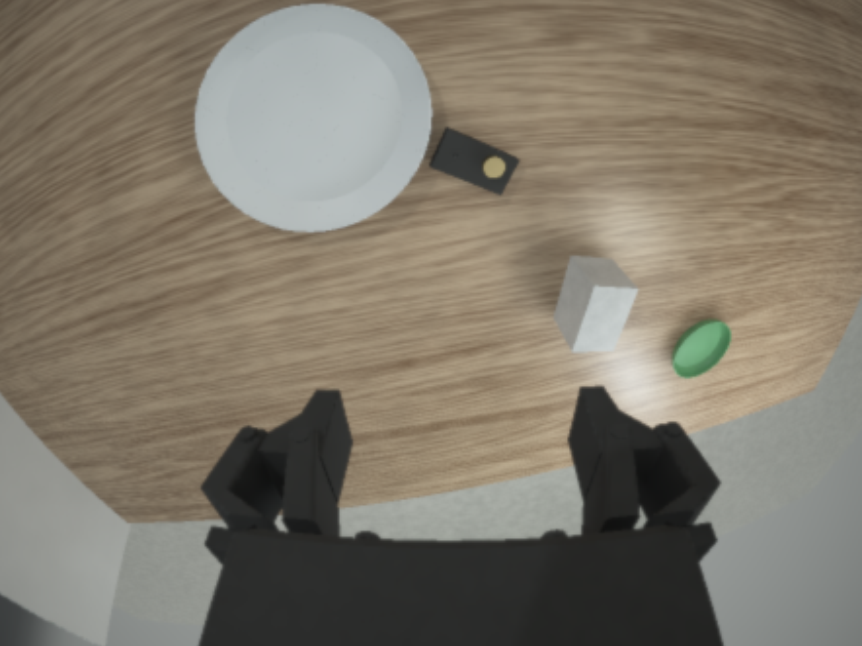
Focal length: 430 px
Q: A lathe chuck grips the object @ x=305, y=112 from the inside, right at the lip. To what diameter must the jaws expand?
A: 0.200 m
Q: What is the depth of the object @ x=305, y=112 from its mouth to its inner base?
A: 0.019 m
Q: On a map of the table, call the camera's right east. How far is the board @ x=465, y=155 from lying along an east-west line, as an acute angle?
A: 23 degrees
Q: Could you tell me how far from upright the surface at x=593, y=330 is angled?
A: 90 degrees
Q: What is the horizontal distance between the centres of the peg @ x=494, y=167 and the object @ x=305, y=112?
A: 0.164 m
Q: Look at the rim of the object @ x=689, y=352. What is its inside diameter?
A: 0.105 m
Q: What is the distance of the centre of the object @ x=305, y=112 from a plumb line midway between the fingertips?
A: 0.086 m
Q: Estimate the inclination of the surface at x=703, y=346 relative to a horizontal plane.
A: 0 degrees
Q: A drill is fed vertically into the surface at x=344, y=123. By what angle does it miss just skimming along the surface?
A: 90 degrees
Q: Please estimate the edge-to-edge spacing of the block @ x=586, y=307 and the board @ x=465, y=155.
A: 0.114 m
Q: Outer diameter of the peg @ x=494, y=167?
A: 0.019 m
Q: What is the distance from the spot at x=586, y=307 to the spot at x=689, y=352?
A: 0.279 m
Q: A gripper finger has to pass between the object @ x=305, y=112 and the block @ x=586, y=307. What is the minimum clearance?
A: 0.196 m
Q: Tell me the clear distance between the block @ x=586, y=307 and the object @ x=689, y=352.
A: 0.153 m
